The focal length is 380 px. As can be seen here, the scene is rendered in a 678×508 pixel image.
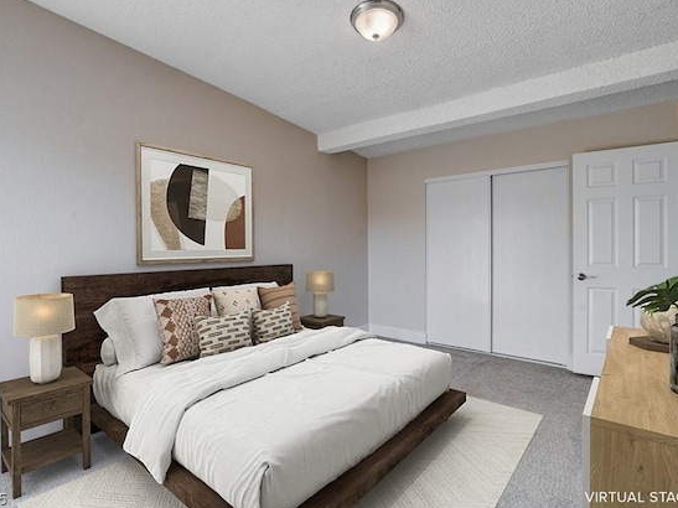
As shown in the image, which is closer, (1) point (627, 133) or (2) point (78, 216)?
(2) point (78, 216)

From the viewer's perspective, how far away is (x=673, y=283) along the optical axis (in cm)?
127

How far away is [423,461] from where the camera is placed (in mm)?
2231

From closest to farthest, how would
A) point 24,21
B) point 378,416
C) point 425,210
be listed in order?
point 378,416
point 24,21
point 425,210

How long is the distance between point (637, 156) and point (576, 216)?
0.68m

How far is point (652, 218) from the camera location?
10.9ft

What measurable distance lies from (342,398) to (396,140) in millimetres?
3302

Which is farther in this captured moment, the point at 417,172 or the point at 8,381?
the point at 417,172

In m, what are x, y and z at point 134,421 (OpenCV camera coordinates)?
(-1.03, 0.85, 1.90)

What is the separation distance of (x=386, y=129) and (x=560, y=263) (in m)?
2.27

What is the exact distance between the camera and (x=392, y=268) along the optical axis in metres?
5.17

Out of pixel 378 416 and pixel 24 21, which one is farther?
pixel 24 21

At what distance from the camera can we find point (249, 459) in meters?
1.43

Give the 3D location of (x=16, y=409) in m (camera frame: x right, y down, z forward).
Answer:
(-1.65, 0.80, 1.92)

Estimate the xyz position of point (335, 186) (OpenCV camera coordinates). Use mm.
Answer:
(-48, -855, 4757)

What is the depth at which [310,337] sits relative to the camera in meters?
2.79

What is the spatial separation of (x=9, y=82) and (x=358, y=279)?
13.0 feet

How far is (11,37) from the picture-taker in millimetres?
2258

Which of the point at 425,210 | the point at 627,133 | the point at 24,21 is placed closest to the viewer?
the point at 24,21

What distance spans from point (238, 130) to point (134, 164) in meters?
1.07

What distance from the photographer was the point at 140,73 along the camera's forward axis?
112 inches

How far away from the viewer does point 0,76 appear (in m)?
2.22

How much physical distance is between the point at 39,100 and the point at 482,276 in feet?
14.2
